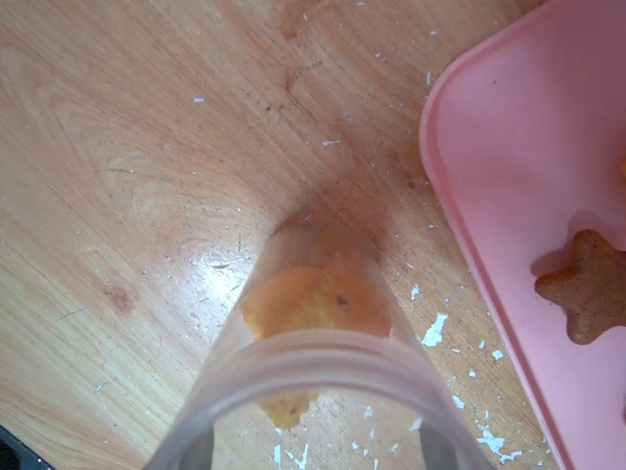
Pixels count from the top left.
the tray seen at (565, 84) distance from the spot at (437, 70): 0.058 metres
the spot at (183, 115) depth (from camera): 0.159 metres
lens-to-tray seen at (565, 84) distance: 0.146 metres
